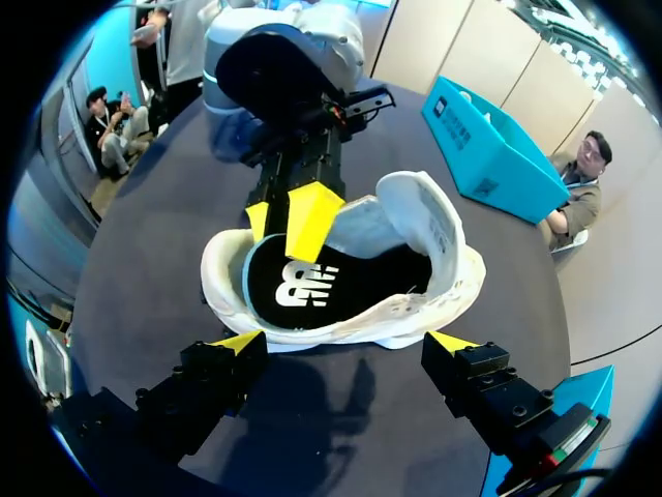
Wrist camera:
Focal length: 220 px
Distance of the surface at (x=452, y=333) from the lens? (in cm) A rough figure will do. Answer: ~24 centimeters
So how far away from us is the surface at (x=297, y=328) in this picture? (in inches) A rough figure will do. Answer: ~5 inches
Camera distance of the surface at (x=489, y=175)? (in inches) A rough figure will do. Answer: ~12 inches
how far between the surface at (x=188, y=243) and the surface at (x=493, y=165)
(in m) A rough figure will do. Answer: ~0.47 meters
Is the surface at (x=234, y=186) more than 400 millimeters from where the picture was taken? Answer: no
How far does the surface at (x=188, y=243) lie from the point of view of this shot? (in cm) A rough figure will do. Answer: ~22 centimeters
